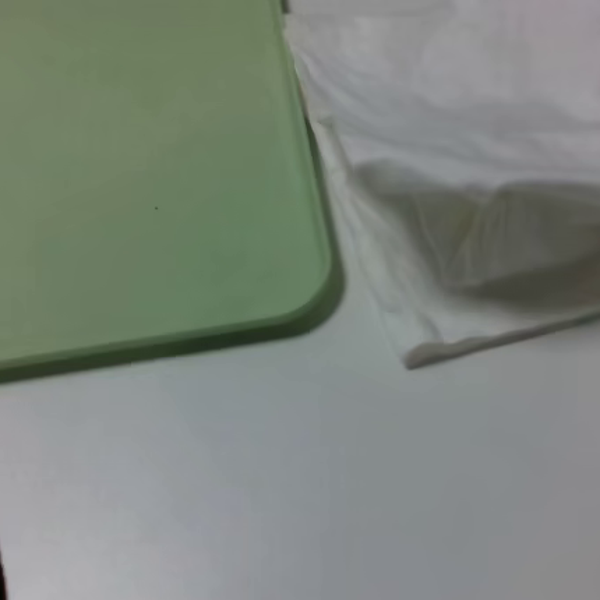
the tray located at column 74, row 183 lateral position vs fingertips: left 0.13 m
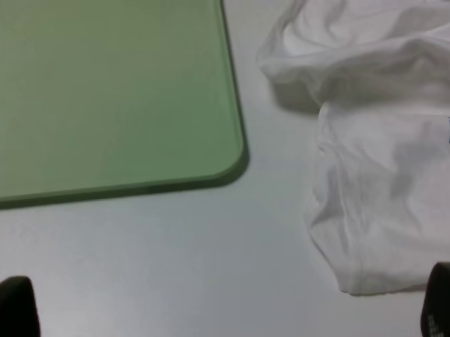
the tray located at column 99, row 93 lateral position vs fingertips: left 0.11 m
